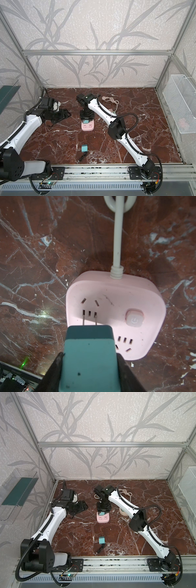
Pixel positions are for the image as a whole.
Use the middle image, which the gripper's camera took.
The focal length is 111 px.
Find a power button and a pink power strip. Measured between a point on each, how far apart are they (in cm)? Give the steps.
Power button: pixel (134, 320), depth ≈ 10.4 cm
Pink power strip: pixel (115, 297), depth ≈ 10.2 cm
Gap across the image ≈ 2.7 cm
Depth gap = 10.4 - 10.2 = 0.2 cm
Straight-line distance = sqrt(gap across the image^2 + depth gap^2) = sqrt(2.7^2 + 0.2^2) = 2.7 cm
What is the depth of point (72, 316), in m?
0.127
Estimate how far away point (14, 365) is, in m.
0.331
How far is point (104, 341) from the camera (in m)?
0.085
